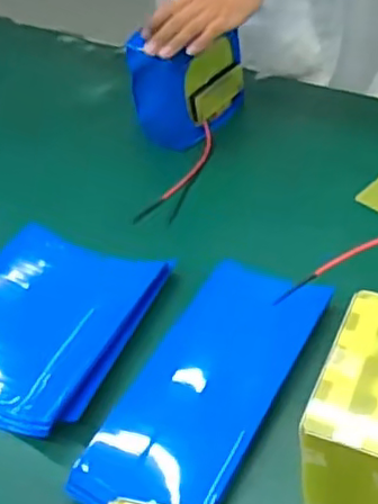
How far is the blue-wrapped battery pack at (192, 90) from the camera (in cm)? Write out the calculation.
Endpoints: (236, 30), (149, 139)
Actual size ≈ 19.1 cm
Size in pixels = √((236 − 149)² + (139 − 30)²) = 139 px
Focal length ≈ 710 px
Depth = focal length × actual size / size in pixels = 710 × 19.1 / 139 = 97.6 cm
